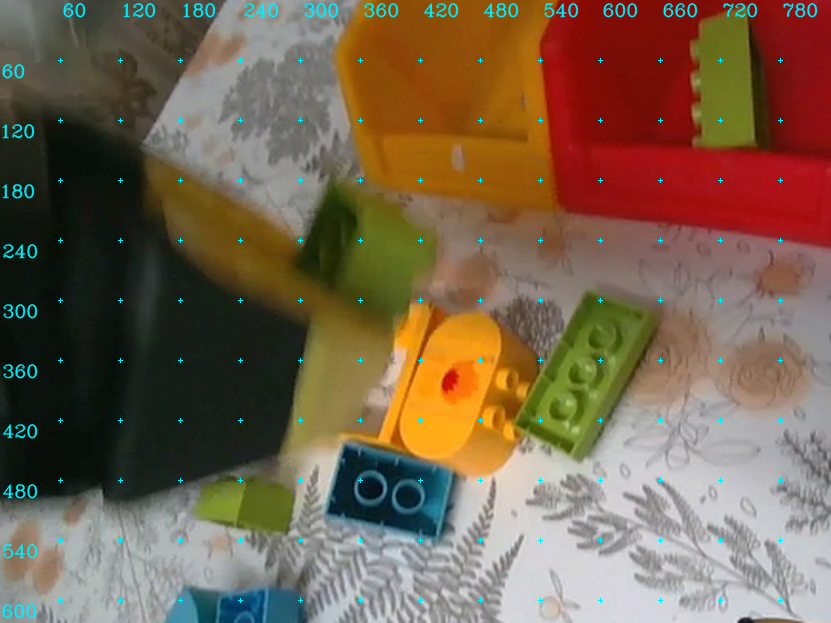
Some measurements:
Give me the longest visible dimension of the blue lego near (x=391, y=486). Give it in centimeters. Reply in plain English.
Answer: Judging from the image, the blue lego near (x=391, y=486) is about 4.9 cm long.
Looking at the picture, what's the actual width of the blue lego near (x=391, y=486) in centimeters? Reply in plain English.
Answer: Side to side, the width of the blue lego near (x=391, y=486) is about 3.0 cm.
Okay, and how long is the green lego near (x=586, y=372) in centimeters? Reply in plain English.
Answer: Physically, the green lego near (x=586, y=372) is about 6.5 cm in length.
